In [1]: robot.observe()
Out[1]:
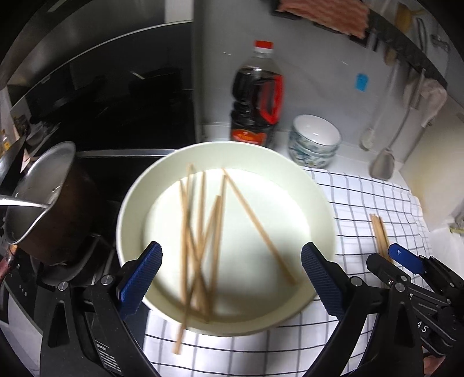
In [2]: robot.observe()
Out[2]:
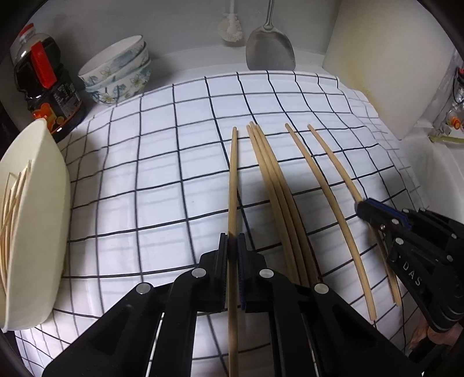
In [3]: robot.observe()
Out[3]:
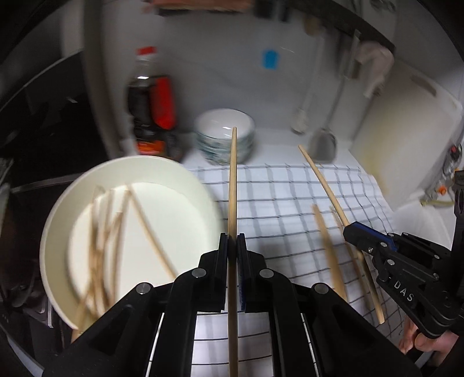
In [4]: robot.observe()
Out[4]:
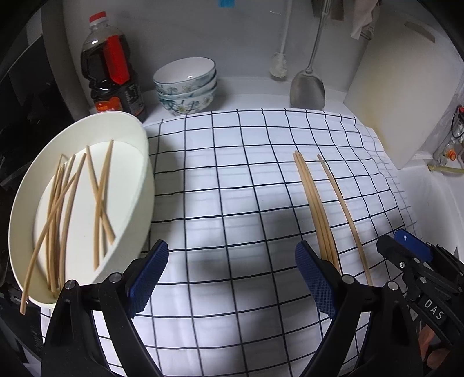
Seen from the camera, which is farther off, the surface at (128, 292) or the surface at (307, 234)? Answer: surface at (307, 234)
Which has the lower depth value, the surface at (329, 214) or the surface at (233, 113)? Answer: surface at (329, 214)
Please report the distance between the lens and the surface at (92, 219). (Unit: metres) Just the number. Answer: 0.178
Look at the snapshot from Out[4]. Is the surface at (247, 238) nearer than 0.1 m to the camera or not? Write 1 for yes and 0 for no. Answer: 0
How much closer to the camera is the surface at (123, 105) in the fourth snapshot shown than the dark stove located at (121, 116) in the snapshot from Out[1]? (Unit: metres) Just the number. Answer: 0.075
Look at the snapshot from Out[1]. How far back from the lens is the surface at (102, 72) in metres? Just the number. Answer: 0.230
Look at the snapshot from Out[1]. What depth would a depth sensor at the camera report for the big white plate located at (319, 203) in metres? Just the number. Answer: 0.245
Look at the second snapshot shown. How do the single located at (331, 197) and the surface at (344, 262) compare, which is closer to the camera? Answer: surface at (344, 262)
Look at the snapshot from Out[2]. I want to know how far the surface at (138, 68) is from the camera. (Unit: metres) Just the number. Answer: 0.180
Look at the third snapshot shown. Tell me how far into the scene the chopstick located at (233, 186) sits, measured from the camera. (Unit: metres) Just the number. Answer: 0.149
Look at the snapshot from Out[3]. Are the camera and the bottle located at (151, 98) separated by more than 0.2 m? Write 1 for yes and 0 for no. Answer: 1
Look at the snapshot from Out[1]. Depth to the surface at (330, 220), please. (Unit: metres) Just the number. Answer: 0.216
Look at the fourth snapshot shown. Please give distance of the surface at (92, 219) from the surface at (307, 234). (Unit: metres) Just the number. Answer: 0.282
